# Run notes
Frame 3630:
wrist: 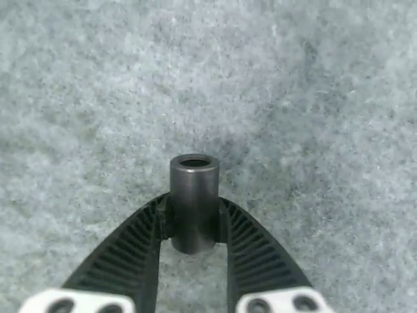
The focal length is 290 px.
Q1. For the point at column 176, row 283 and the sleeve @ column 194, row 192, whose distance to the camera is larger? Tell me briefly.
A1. My answer is the point at column 176, row 283.

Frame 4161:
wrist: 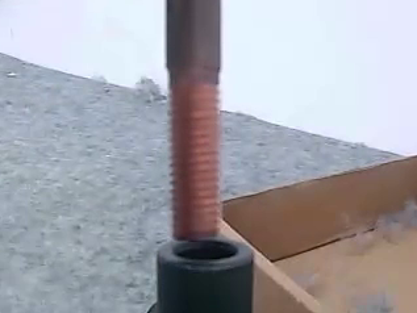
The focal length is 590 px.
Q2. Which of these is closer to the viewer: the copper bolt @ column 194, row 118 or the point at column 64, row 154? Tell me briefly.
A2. The copper bolt @ column 194, row 118, it seems.

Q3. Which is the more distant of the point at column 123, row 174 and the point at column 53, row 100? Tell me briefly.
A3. the point at column 53, row 100

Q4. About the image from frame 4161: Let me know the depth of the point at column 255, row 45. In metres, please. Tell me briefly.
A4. The point at column 255, row 45 sits about 0.486 meters away.

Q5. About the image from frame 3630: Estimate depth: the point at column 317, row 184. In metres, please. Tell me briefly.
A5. That's 0.147 meters.

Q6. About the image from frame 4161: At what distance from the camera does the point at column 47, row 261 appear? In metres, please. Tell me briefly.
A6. Estimated at 0.290 meters.

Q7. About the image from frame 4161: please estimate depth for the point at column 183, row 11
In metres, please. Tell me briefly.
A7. 0.104 meters.

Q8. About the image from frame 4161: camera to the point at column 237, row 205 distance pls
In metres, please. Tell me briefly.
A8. The point at column 237, row 205 sits about 0.276 meters away.

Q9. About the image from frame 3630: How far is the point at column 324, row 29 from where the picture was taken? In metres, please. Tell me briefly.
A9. Roughly 0.150 meters from the viewpoint.

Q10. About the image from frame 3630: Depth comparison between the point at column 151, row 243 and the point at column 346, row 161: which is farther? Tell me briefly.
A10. The point at column 346, row 161 is farther.

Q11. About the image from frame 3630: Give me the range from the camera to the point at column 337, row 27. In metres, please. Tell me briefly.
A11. It's 0.152 meters away.

